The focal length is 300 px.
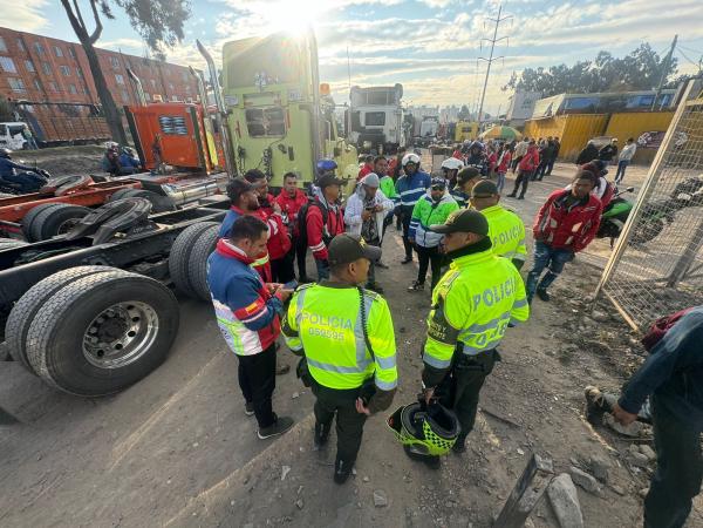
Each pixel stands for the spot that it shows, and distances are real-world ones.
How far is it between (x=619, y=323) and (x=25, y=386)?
22.8 feet

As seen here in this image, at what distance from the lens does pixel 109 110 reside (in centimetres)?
1684

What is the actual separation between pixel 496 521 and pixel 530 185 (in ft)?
45.0

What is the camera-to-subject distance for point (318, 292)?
1.65 meters

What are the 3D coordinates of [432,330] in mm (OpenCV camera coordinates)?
(505, 410, 1886)

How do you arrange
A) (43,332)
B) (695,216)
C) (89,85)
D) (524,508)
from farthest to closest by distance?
(89,85) > (695,216) > (43,332) > (524,508)

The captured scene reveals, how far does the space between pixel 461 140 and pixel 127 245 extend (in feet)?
99.7

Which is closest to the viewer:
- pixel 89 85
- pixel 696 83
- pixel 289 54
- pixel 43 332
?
pixel 43 332

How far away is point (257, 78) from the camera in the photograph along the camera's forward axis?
6242 millimetres

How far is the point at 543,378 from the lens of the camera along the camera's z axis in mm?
3215

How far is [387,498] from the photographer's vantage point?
2.16 meters

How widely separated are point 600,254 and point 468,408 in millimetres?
6021

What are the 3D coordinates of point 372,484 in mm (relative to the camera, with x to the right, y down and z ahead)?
(151, 1623, 2248)

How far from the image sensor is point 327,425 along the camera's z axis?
2387 mm

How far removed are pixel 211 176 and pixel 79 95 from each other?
5640 cm

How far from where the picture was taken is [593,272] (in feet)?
17.9

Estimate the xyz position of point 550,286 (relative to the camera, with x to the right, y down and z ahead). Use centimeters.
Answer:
(327, 38, 501)

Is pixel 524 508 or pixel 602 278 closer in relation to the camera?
pixel 524 508

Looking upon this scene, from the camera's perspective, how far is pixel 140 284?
121 inches

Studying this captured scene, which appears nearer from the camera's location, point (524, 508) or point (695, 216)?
point (524, 508)

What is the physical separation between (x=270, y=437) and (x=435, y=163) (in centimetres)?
1111

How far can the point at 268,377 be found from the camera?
2.44 meters

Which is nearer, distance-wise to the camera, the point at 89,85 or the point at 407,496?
the point at 407,496
